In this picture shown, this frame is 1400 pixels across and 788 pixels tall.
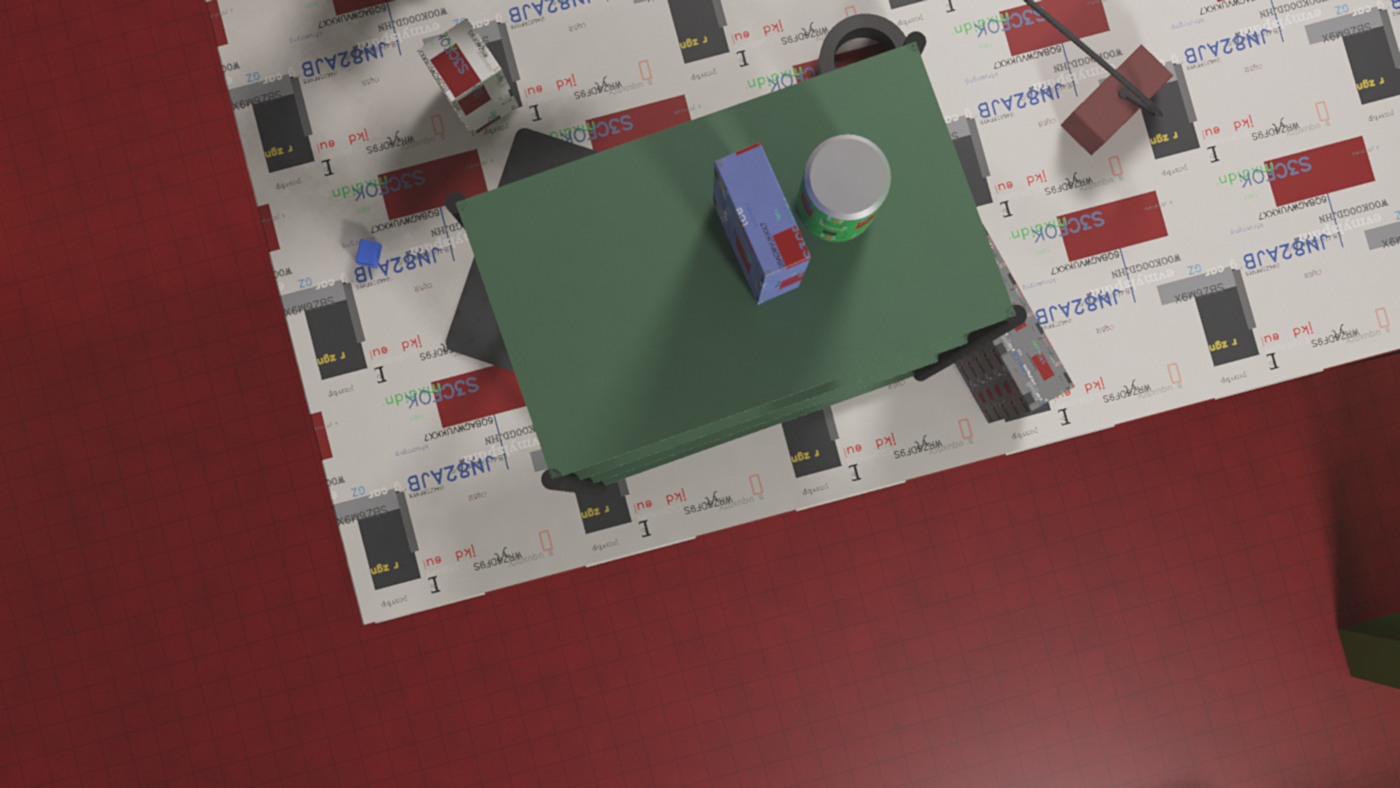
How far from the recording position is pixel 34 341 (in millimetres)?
2956

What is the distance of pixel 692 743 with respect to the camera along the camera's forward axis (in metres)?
2.914

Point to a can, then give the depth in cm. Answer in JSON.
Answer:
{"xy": [843, 187], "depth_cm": 138.4}

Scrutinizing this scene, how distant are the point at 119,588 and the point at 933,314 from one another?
1861mm

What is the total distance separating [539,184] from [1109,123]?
86.3 cm

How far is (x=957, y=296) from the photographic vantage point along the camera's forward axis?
150.1 cm

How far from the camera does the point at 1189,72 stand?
2.186 m

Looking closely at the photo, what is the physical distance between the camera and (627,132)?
7.162 ft

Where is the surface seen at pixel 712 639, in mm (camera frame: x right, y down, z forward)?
(20, 395, 2924)

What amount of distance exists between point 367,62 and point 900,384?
74.8 centimetres

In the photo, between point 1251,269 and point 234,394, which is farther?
point 234,394

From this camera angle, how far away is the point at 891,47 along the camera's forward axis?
7.096ft

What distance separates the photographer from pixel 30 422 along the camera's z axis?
9.672 feet

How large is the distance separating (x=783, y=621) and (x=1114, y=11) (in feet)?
3.823

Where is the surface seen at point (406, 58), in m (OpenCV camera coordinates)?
(-0.353, -0.404, 2.189)

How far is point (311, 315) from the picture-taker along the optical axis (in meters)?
2.170

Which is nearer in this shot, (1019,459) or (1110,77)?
(1110,77)

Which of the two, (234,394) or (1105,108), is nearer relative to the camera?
(1105,108)

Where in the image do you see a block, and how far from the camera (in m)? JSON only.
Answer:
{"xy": [368, 253], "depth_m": 2.147}
